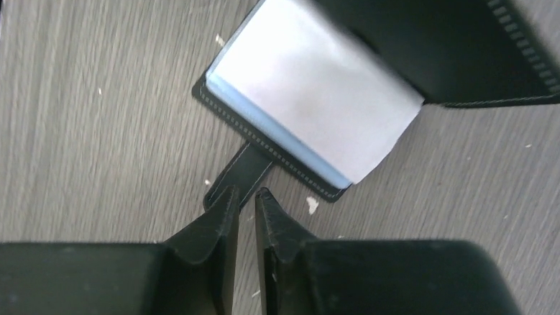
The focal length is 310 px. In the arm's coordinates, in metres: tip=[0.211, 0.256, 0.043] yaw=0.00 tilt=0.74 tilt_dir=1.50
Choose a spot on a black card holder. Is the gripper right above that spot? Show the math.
Black card holder: pixel (446, 29)
Where the gripper would land: (243, 180)
Gap right in the image ≈ 0.068 m
Gap up in the image ≈ 0.066 m
Image right, in the arm's axes = (cos(yaw), sin(yaw)) = (cos(0.00), sin(0.00)) = (1.000, 0.000)
Image up, in the arm's axes = (-sin(yaw), cos(yaw)) = (0.000, 1.000)
Move = gap right × image right + gap up × image up = 0.068 × (1.000, 0.000) + 0.066 × (0.000, 1.000) = (0.068, 0.066) m
Goal = tip + move = (0.211, 0.256) + (0.068, 0.066) = (0.279, 0.322) m
Distance to move = √(0.068² + 0.066²) = 0.095 m
Lined up (within 0.02 m)? 0.095 ≥ 0.02, so no
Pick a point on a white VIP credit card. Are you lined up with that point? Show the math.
White VIP credit card: pixel (296, 75)
Where the gripper would land: (243, 180)
Gap right in the image ≈ 0.025 m
Gap up in the image ≈ 0.055 m
Image right, in the arm's axes = (cos(yaw), sin(yaw)) = (cos(0.00), sin(0.00)) = (1.000, 0.000)
Image up, in the arm's axes = (-sin(yaw), cos(yaw)) = (0.000, 1.000)
Move = gap right × image right + gap up × image up = 0.025 × (1.000, 0.000) + 0.055 × (0.000, 1.000) = (0.025, 0.055) m
Goal = tip + move = (0.211, 0.256) + (0.025, 0.055) = (0.236, 0.311) m
Distance to move = √(0.025² + 0.055²) = 0.060 m
Lined up (within 0.02 m)? 0.060 ≥ 0.02, so no
